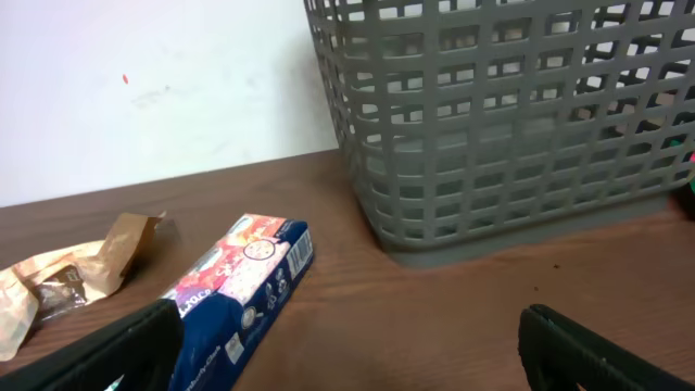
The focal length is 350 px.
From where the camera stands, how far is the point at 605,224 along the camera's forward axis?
1.259ft

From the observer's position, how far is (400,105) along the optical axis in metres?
0.24

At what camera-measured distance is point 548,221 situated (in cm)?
35.7

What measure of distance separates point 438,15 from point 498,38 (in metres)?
0.05

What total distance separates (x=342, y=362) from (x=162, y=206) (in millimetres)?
388

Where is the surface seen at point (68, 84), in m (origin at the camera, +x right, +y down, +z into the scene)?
(-0.414, -0.166, 0.515)

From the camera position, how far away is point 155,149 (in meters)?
0.58

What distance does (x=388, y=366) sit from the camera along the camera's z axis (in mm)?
268

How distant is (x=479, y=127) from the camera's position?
0.26 meters

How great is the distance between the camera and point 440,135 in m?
0.26

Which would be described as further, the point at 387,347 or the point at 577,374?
the point at 387,347

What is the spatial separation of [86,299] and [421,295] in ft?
1.11

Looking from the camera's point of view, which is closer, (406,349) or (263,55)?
(406,349)

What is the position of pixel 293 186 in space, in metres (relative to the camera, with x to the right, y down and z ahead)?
(-0.084, -0.015, 0.534)

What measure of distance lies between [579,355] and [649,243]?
14.94 inches

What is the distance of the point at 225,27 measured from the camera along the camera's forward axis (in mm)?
511

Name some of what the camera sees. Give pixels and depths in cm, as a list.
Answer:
- blue tissue pack (234,293): 27.1 cm
- crumpled beige wrapper (76,273): 35.0 cm

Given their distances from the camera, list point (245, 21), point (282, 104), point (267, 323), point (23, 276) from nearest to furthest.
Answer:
point (267, 323), point (23, 276), point (245, 21), point (282, 104)
